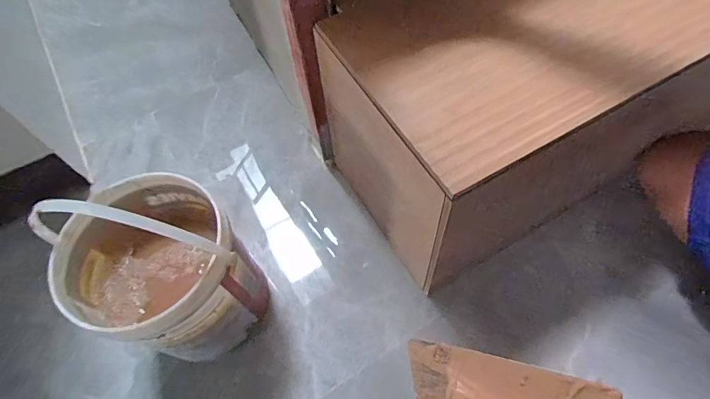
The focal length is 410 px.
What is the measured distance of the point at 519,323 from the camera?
0.55 metres

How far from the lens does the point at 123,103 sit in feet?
2.57

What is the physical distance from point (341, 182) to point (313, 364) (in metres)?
0.28

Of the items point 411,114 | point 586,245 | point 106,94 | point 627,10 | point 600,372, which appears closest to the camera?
point 411,114

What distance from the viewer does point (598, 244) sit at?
0.58 metres

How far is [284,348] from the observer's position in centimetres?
54.5

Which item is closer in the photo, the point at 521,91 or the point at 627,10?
the point at 521,91

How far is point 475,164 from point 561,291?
32.3 centimetres

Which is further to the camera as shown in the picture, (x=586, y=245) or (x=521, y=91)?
(x=586, y=245)

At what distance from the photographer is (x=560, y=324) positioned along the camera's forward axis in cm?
53.9

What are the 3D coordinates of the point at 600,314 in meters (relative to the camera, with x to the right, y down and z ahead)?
(0.329, 0.154, 0.544)

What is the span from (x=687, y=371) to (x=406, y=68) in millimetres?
508

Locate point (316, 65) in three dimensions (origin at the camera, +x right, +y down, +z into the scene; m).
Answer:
(-0.047, -0.166, 0.501)

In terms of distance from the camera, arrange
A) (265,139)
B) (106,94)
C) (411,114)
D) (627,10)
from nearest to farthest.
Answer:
1. (411,114)
2. (627,10)
3. (265,139)
4. (106,94)

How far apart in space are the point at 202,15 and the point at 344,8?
24.06 inches

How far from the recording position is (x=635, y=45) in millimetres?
408

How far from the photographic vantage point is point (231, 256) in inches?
16.22

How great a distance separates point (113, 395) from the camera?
52.8 cm

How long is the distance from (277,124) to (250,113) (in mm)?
59

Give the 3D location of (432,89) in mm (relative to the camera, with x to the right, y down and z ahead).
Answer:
(76, -108, 397)

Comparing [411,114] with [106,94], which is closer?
[411,114]

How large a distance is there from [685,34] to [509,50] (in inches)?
7.15

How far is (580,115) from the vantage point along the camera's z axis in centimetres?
36.8
